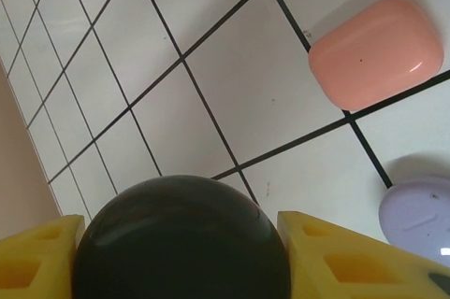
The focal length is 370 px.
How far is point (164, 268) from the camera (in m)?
0.074
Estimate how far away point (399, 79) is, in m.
0.176
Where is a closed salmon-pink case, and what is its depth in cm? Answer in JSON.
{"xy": [377, 52], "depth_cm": 17.8}
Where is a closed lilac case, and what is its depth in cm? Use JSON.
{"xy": [430, 212], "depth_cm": 17.5}
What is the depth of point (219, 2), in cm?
26.7
